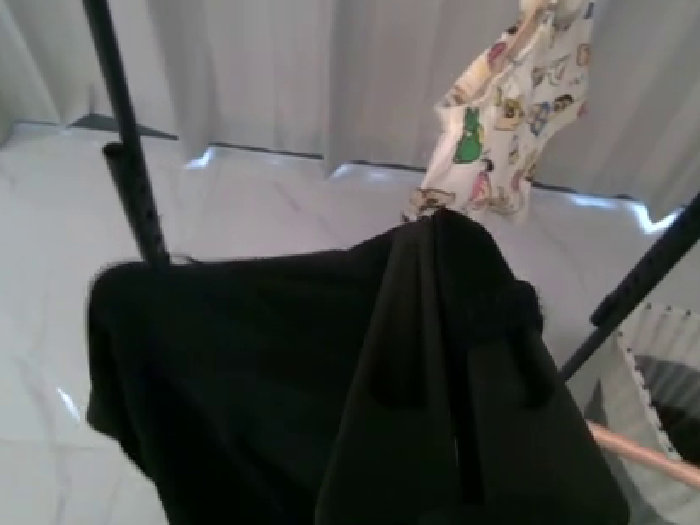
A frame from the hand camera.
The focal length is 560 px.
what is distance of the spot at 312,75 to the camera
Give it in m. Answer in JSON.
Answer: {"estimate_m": 1.41}
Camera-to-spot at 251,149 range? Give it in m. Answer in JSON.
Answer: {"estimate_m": 1.64}
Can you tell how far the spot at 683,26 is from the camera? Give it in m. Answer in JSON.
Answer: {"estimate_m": 1.19}
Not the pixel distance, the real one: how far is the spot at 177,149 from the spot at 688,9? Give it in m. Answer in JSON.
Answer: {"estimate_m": 1.34}
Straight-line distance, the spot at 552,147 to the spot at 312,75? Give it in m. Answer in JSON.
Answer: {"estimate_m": 0.70}
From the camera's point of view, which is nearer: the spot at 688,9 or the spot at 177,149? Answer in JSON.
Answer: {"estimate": "spot at 688,9"}
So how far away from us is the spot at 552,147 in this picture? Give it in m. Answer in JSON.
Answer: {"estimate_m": 1.54}
